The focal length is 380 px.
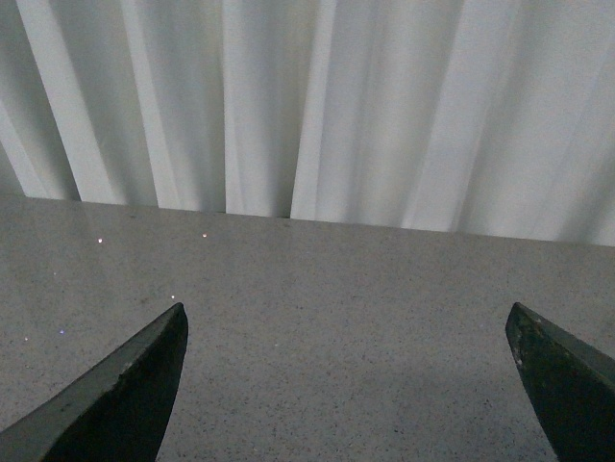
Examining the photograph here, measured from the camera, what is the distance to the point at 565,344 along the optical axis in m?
0.080

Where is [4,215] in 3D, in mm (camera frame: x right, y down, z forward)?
(-554, -40, 695)

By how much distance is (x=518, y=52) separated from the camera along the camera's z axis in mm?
513

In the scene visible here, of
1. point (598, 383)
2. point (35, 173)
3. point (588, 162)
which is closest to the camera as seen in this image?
point (598, 383)

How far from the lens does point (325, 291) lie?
527mm

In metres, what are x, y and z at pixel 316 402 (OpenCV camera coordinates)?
(0.009, 0.164, 0.379)

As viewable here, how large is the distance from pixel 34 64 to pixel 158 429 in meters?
0.743

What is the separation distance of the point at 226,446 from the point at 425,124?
505 mm

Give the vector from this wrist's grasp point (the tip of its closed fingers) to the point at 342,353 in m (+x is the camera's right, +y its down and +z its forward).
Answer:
(0.031, 0.110, 0.331)

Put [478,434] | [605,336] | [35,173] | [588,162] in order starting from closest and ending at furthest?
1. [478,434]
2. [605,336]
3. [588,162]
4. [35,173]

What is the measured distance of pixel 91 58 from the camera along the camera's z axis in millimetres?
583

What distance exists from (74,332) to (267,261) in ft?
0.868

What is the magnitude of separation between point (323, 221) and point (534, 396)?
24.04 inches

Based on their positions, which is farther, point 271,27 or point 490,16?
point 271,27

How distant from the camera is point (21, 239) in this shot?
2.043 feet

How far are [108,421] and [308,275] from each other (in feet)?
1.617

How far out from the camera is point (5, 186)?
758 mm

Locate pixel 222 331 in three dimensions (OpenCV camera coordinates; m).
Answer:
(-0.101, 0.113, 0.457)

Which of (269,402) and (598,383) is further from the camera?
(269,402)

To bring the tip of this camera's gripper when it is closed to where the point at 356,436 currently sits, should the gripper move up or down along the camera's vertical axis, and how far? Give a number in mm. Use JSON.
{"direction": "down", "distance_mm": 162}

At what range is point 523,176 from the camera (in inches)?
23.60

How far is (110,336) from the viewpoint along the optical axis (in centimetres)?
44.6

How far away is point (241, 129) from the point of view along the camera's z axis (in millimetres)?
599

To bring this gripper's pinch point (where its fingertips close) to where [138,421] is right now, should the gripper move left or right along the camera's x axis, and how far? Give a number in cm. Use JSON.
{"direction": "left", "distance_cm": 4.3}

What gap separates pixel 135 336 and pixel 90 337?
43.1 cm

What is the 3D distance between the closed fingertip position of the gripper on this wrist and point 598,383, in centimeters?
5.5

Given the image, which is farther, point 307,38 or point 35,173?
point 35,173
